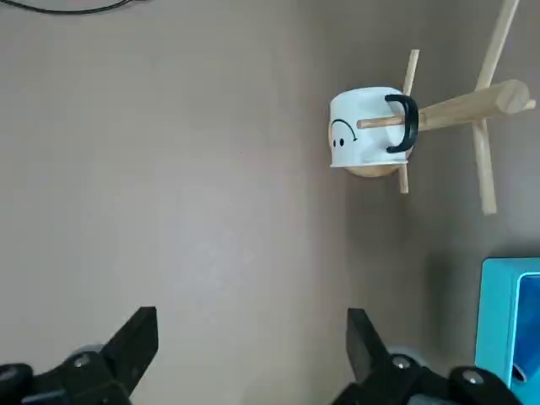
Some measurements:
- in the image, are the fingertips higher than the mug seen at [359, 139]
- No.
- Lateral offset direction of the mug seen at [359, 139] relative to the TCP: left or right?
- right
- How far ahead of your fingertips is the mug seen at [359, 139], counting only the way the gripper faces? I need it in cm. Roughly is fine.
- About 20 cm.
